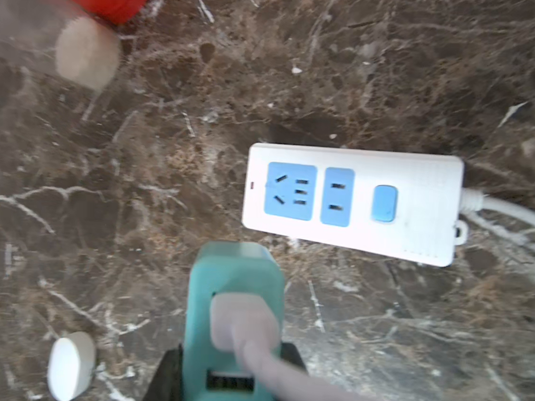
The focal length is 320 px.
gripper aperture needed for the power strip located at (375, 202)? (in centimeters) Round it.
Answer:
~6 cm
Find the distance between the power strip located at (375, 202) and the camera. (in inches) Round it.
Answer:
~8 in
